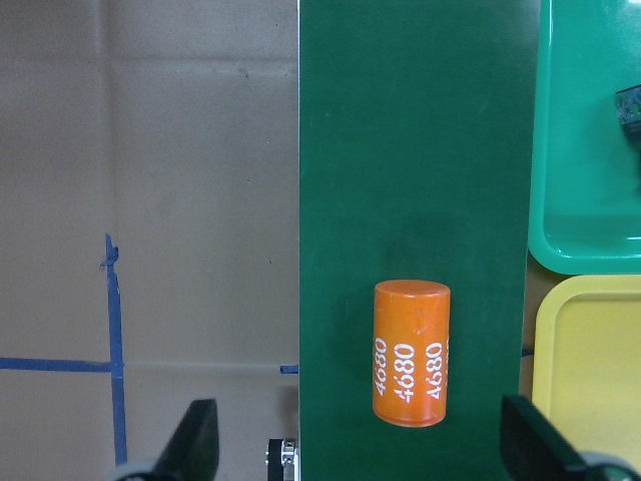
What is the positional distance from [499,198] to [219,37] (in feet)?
0.780

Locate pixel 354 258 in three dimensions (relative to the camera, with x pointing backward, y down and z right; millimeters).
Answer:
(-302, 11, 20)

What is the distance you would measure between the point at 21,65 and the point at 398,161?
304 millimetres

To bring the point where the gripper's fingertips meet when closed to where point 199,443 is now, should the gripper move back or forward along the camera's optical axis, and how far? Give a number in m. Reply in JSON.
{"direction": "back", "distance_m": 0.035}

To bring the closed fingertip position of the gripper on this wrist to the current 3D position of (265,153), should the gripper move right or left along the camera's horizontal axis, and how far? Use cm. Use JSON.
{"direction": "left", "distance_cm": 5.6}

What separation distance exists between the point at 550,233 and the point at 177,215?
297mm

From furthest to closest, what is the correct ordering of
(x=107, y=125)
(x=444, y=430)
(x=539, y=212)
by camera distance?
(x=107, y=125), (x=539, y=212), (x=444, y=430)

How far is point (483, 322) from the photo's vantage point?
307mm

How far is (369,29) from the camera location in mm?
285

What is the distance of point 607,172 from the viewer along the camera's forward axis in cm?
36.2

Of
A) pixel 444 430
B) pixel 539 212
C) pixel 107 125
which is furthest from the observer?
pixel 107 125

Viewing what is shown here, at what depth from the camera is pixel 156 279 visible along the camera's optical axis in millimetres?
381

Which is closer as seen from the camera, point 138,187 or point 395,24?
point 395,24

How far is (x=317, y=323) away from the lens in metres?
0.307

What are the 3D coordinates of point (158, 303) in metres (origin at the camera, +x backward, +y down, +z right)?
(-0.384, 0.052, -0.135)

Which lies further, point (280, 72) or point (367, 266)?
point (280, 72)

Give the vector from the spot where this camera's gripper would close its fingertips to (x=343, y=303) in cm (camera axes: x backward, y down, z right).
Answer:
(-14.6, -1.7, 0.2)

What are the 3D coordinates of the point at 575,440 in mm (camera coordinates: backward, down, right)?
(-390, 168, 212)

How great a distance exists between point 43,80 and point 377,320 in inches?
12.44

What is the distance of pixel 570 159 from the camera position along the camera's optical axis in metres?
0.362

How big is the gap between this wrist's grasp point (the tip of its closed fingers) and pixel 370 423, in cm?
17.1

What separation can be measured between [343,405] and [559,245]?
204 mm

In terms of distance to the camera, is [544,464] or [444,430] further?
[444,430]

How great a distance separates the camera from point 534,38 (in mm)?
284

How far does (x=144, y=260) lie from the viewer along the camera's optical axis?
38.0 centimetres

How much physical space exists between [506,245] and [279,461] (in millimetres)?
226

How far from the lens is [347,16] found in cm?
28.4
